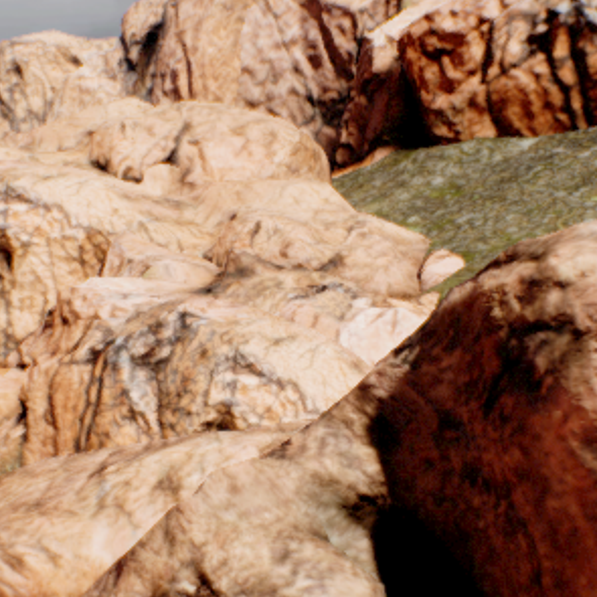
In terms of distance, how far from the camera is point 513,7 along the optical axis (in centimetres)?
5447

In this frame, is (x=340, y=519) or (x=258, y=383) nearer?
(x=340, y=519)

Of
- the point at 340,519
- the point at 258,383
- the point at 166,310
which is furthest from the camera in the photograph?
the point at 166,310

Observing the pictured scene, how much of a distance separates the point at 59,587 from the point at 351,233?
35395 mm

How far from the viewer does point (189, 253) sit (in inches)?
1701

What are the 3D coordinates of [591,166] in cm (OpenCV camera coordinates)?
(1911, -841, 4357)

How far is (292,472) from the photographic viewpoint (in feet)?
15.1

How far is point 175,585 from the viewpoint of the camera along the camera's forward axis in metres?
4.31

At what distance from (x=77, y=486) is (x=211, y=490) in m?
3.87

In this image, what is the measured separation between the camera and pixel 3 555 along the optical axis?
6.63 metres

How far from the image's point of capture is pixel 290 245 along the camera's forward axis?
1545 inches

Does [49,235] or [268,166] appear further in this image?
[268,166]

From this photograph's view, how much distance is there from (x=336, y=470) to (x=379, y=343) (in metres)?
23.8

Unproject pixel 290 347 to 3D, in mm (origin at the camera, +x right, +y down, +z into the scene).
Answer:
(-339, 1936, 24689)

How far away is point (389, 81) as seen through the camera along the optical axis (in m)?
67.3

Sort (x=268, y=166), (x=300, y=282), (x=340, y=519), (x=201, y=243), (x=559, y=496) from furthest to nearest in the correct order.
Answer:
(x=268, y=166), (x=201, y=243), (x=300, y=282), (x=340, y=519), (x=559, y=496)

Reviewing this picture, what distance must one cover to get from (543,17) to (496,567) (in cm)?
5697

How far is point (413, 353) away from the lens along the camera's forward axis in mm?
4512

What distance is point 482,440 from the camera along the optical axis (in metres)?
3.82

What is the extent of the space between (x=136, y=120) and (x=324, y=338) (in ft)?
137

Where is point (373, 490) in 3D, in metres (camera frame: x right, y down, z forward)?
(0.52, 1.37, 4.50)

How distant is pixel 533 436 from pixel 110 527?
16.5 ft

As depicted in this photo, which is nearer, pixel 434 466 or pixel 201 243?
pixel 434 466
